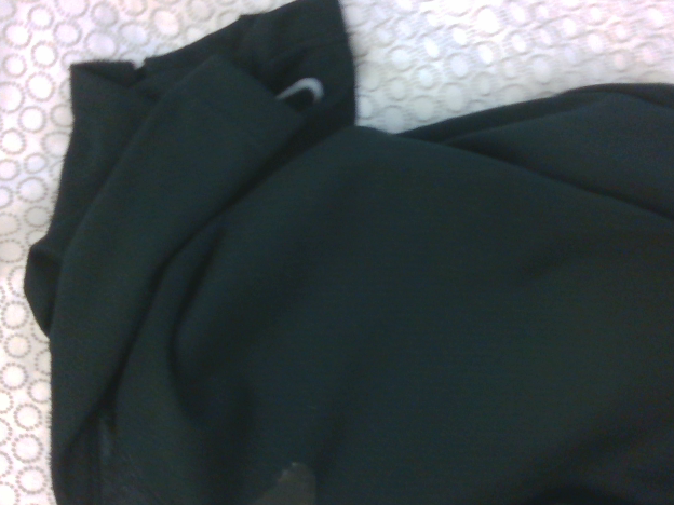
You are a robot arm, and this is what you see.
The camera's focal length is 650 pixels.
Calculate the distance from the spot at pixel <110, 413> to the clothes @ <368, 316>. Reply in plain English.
Looks like 127 millimeters.
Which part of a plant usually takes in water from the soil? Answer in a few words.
The roots
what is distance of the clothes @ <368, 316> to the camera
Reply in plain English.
Close to 308 millimeters.
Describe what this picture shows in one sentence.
A crumpled black garment with a small white curved mark lies on a white surface patterned with rings of dots.
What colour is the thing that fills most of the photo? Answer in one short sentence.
It is black, with a slight dark green tint.
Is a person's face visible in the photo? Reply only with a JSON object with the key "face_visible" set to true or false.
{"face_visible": false}
